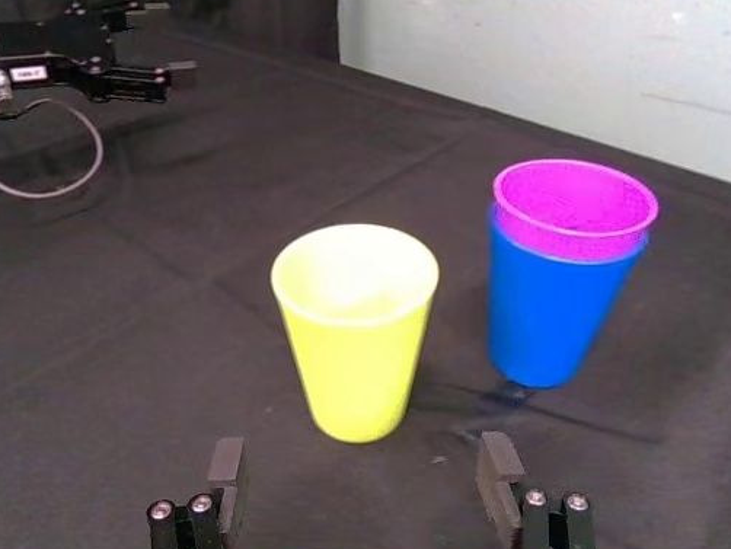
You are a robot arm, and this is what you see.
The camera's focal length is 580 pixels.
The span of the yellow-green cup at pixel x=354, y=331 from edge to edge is 2.2 inches.
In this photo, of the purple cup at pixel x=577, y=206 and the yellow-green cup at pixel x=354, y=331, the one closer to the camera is the yellow-green cup.
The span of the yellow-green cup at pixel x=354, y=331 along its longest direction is 3.7 inches.
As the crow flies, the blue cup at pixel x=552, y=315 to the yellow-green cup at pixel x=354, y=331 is 3.7 inches.
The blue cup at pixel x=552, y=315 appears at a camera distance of 9.5 inches.
